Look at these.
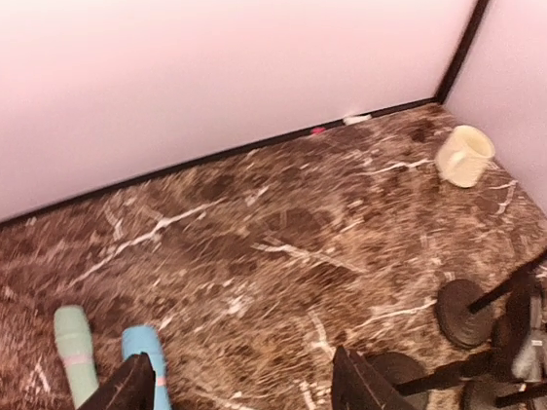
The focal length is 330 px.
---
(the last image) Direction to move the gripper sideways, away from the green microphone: right.
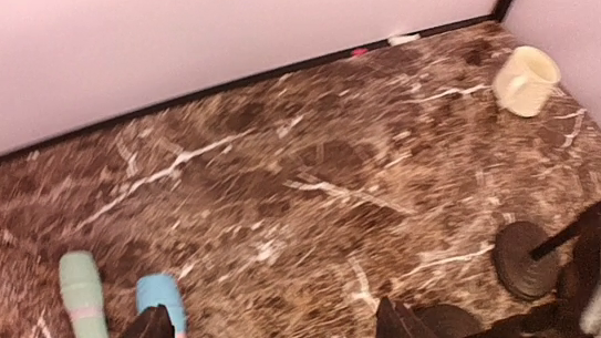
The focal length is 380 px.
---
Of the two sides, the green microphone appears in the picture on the left.
